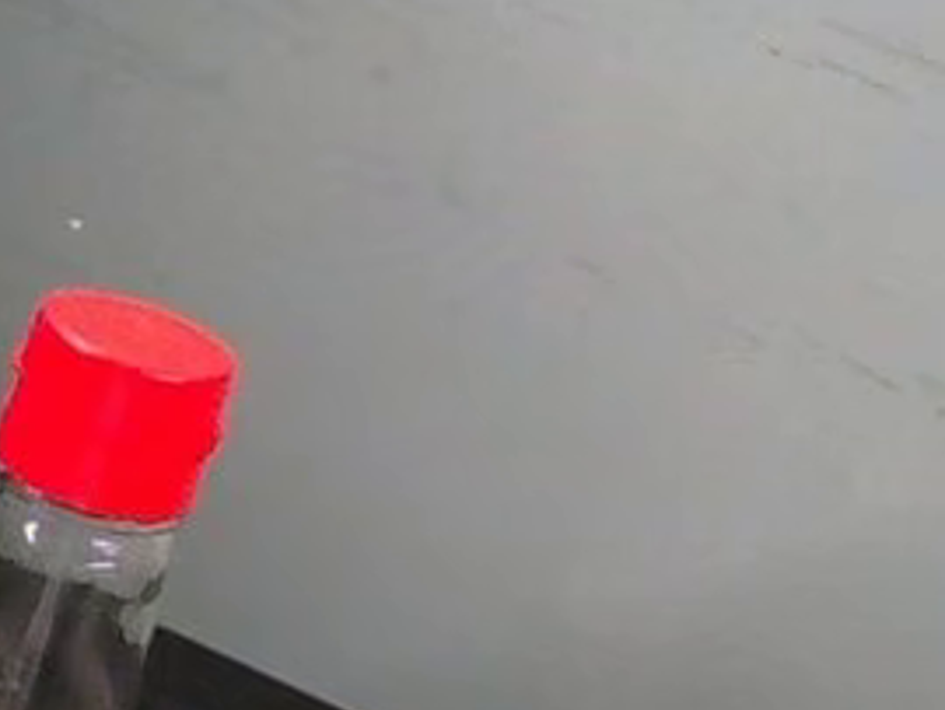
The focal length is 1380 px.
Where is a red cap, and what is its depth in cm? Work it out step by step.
Position in the image: (113, 417)
Edge pixels: (15, 377), (220, 438)
Size in pixels = sqrt((220 - 15)^2 + (438 - 377)^2) = 214 px
Actual size: about 3.0 cm
Distance from the camera = focal length * actual size / size in pixels = 1380 * 3.0 / 214 = 19.3 cm
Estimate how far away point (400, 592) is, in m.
0.80
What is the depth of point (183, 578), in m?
0.82
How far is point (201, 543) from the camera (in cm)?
81.1
